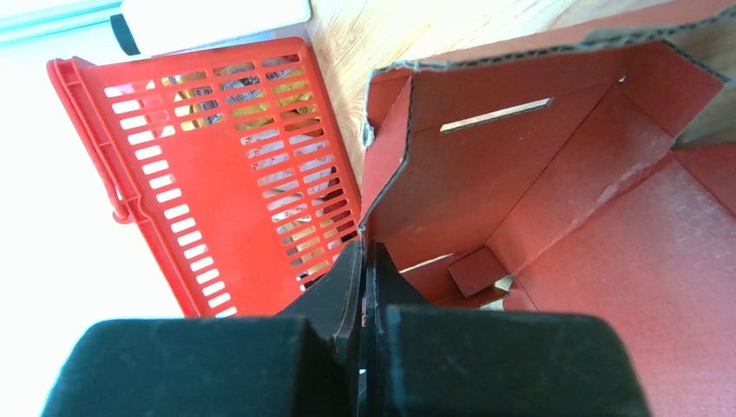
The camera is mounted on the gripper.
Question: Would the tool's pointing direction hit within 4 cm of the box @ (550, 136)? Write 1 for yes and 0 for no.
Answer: 0

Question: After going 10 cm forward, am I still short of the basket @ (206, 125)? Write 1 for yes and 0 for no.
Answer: 1

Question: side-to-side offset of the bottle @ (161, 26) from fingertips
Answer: Left by 17.4 cm

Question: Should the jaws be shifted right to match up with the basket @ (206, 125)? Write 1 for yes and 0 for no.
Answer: 0

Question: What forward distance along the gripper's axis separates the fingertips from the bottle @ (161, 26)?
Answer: 24.9 cm

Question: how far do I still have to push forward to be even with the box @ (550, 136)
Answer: 1.5 cm

